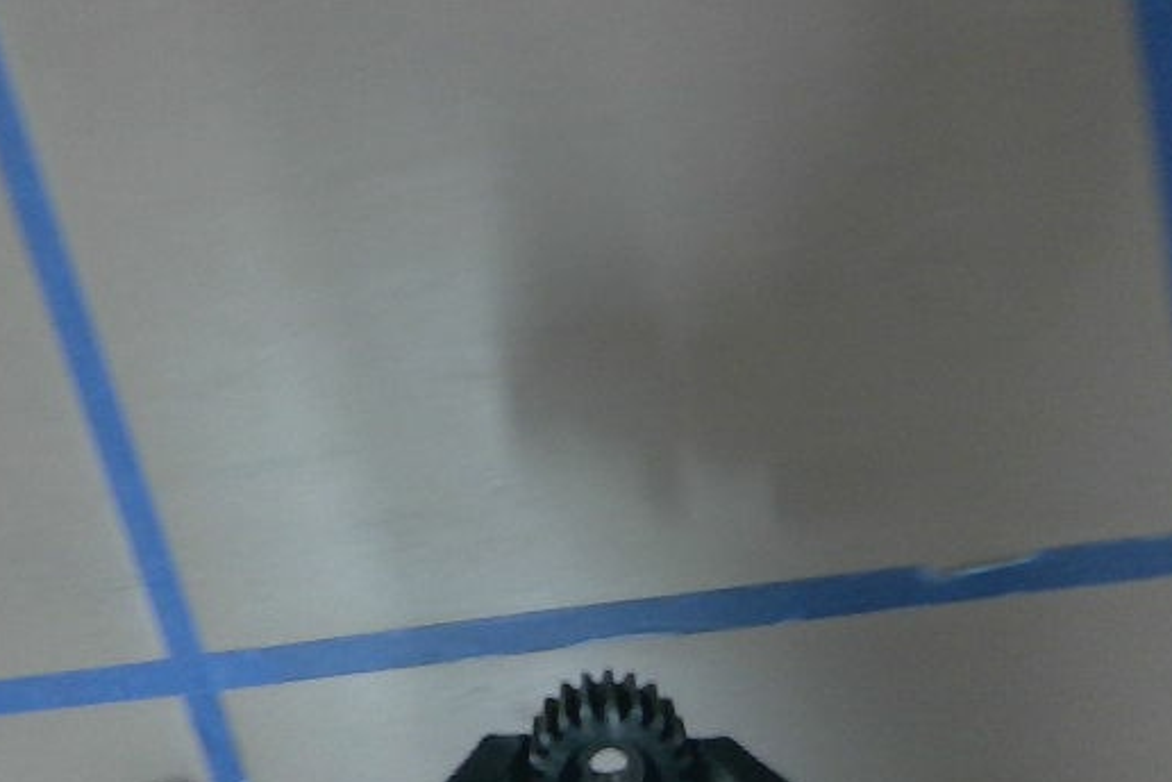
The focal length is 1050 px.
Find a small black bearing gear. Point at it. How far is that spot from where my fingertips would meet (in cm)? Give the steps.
Where the fingertips would meet: at (603, 777), depth ~ 16.0 cm
Small black bearing gear: at (614, 758), depth ~ 14.2 cm
Ahead = object depth - fingertip depth = 14.2 - 16.0 = -1.8 cm
Right of the fingertips ~ 0.0 cm
Down from the fingertips ~ -0.9 cm
Straight-line distance = sqrt(ahead**2 + right**2 + down**2) = sqrt((-1.8)**2 + 0.0**2 + (-0.9)**2) = 2.0 cm
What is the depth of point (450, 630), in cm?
21.7
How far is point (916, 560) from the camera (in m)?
0.20
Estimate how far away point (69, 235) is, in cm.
20.6
